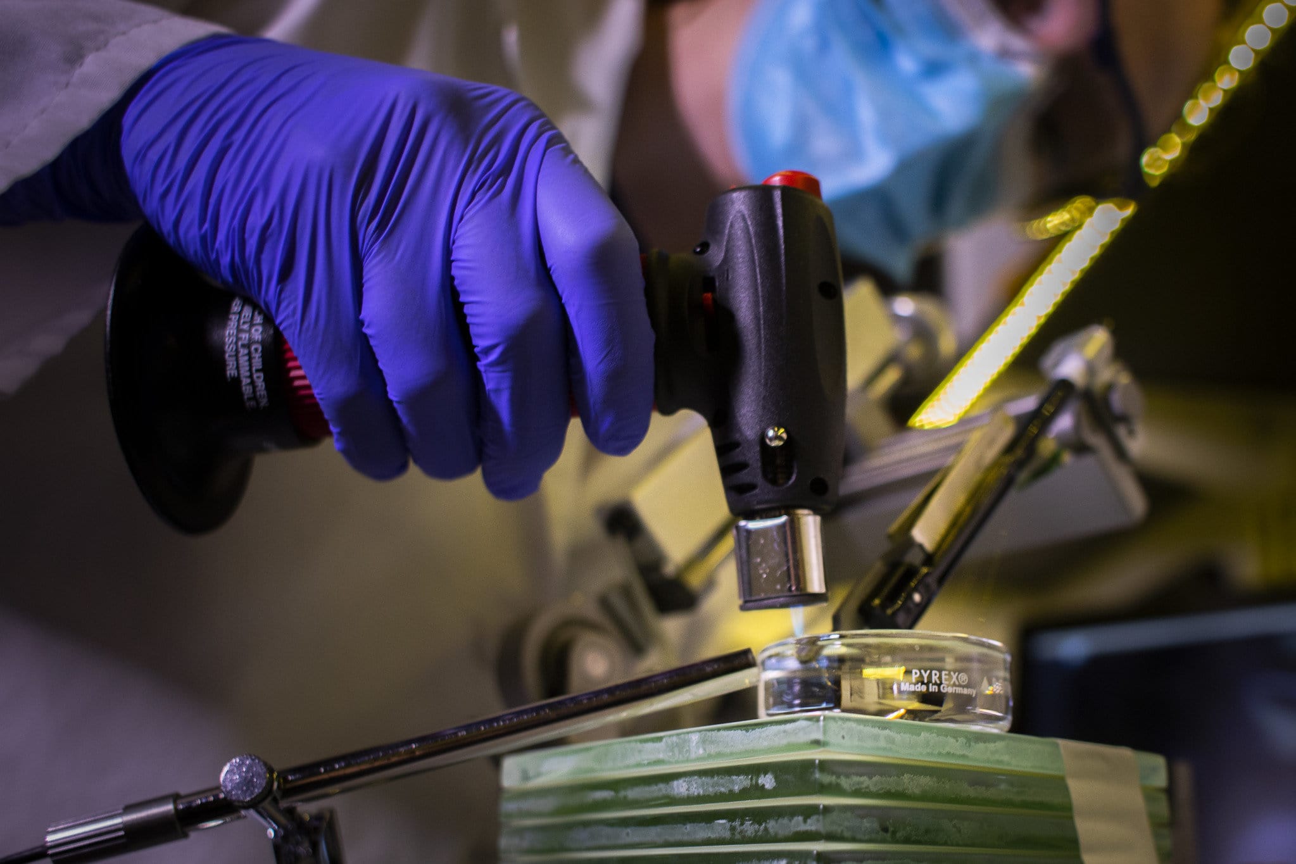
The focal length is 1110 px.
From the camera, how far is the pyrex petri dish?
Answer: about 10.3in
Check the length of the pyrex petri dish.
Answer: about 2.3in
